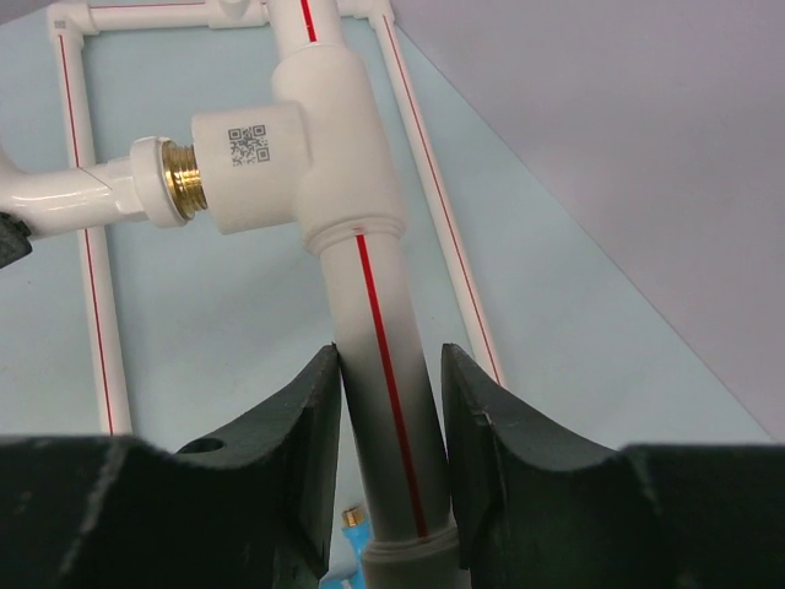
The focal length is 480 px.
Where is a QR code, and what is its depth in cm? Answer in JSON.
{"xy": [249, 146], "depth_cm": 15.2}
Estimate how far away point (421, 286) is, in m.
0.571
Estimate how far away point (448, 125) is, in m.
0.650
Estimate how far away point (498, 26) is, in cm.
55.7
